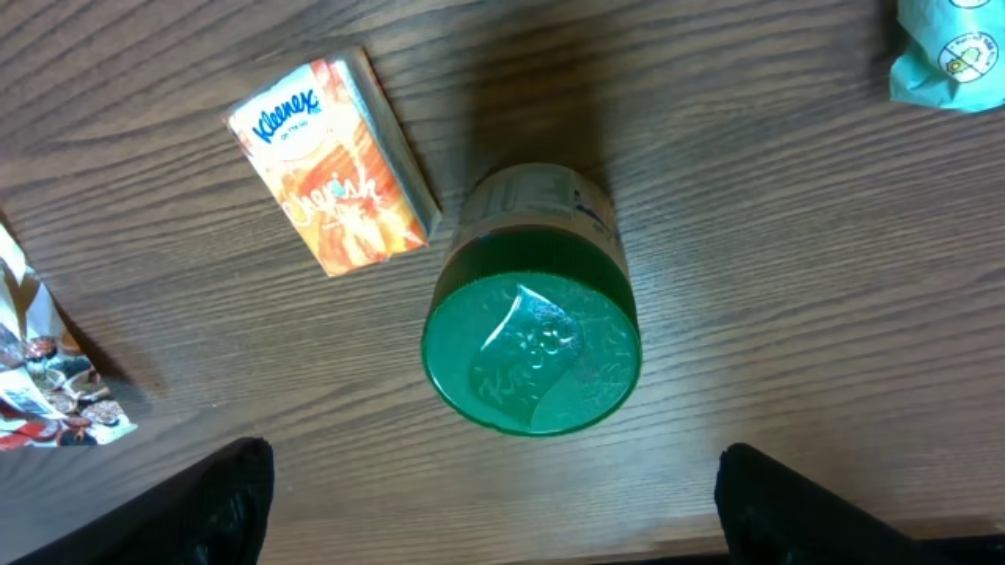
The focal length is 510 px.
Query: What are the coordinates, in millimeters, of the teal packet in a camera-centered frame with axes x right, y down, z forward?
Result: (129, -60, 145)
